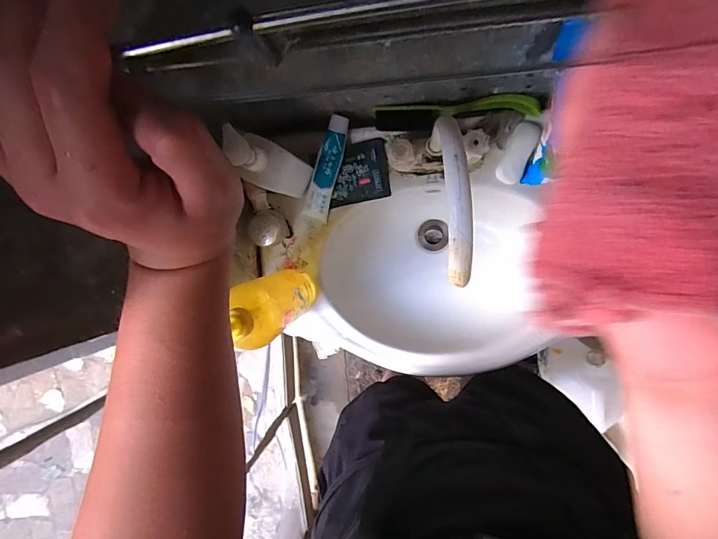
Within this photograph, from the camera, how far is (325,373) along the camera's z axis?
1.42 m

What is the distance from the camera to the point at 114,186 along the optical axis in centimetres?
15.8

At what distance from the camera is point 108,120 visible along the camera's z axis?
14.6 cm

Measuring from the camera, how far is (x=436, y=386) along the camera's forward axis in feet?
4.46

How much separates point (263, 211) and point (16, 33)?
0.51m

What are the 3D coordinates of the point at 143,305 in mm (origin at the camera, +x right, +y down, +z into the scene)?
(-127, 21, 231)

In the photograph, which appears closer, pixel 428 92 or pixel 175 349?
pixel 175 349

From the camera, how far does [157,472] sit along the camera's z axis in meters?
0.23

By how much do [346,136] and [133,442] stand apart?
0.49m

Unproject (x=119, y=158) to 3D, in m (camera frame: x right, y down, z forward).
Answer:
(-0.094, -0.044, 0.154)

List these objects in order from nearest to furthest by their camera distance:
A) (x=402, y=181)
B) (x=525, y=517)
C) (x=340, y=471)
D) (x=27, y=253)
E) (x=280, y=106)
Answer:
(x=27, y=253)
(x=525, y=517)
(x=340, y=471)
(x=280, y=106)
(x=402, y=181)

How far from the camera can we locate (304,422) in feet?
4.65

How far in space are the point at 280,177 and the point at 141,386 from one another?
1.193 ft

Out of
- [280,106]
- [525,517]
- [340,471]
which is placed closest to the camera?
[525,517]

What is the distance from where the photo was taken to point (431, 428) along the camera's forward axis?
50.5 centimetres

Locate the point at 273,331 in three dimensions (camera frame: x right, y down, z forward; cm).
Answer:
(-10.6, 7.7, 49.1)

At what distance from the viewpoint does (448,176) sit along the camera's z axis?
14.52 inches

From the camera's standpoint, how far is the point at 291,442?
1.31 metres

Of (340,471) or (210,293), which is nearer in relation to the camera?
(210,293)

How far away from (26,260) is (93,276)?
64 mm

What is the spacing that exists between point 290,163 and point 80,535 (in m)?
0.44

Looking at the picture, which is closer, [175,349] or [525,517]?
[175,349]

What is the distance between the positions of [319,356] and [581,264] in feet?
4.31
